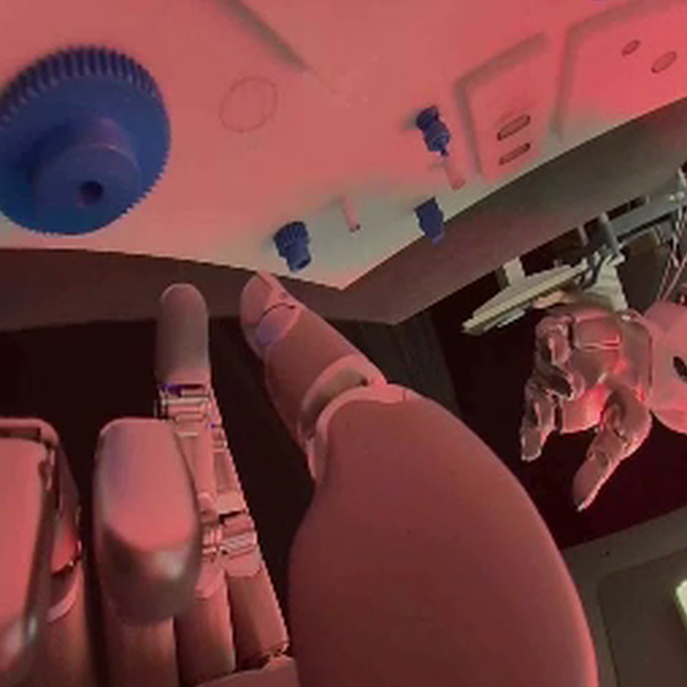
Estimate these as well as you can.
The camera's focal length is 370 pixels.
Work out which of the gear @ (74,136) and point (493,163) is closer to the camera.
gear @ (74,136)

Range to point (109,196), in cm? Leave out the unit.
10.6

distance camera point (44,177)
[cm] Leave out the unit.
8.3

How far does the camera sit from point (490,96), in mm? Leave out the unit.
180

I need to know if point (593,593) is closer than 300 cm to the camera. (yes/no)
Yes.

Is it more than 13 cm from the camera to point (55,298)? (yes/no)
Yes.

